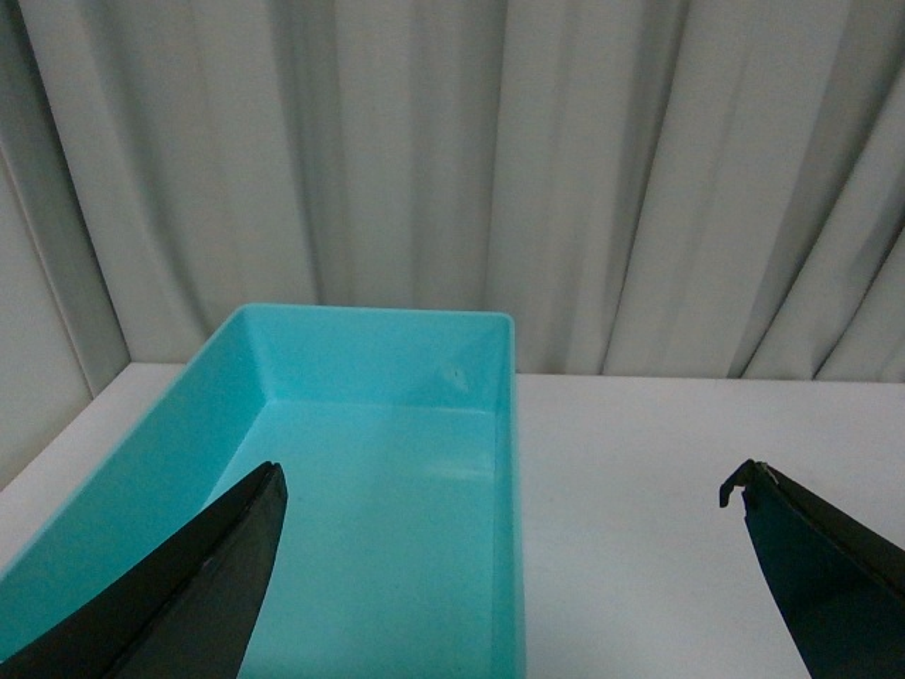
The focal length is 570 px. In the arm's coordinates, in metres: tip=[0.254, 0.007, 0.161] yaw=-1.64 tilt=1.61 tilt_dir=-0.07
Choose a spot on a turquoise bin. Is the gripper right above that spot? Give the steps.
Turquoise bin: at (382, 409)
Where the gripper would land: below the picture
Gap right in the picture: about -0.068 m
Gap up in the picture: about 0.364 m
Picture right, in the arm's axes = (cos(yaw), sin(yaw)) = (cos(-1.64), sin(-1.64)) = (-0.069, -0.998)
Picture up, in the arm's axes = (-sin(yaw), cos(yaw)) = (0.998, -0.069)
Move = gap right * picture right + gap up * picture up = -0.068 * (-0.069, -0.998) + 0.364 * (0.998, -0.069) = (0.368, 0.043) m
New position = tip + move = (0.254, 0.007) + (0.368, 0.043) = (0.622, 0.050) m
Length of the move = sqrt(0.368^2 + 0.043^2) = 0.371 m
Lined up (within 0.02 m)? 0.371 >= 0.02, so no
